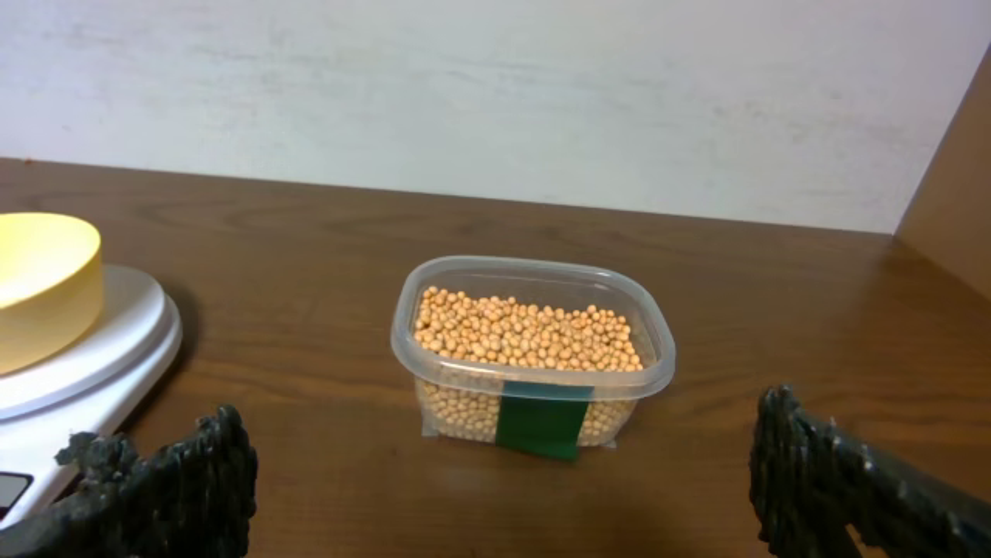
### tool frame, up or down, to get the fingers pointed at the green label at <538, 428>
down

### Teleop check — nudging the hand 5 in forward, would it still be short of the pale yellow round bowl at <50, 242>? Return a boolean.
true

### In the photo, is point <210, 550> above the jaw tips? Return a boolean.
false

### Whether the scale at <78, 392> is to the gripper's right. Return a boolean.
false

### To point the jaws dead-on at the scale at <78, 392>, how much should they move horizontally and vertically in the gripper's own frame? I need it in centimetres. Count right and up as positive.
(-22.2, -9.6)

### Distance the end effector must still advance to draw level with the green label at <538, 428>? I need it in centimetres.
14.9

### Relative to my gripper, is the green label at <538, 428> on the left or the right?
right

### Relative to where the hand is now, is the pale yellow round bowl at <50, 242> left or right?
left

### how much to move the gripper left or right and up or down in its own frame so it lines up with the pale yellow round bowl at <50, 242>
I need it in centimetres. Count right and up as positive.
(-27.7, -3.9)

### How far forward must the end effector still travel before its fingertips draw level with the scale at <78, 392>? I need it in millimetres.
143

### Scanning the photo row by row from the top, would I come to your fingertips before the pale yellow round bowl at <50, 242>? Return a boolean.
false

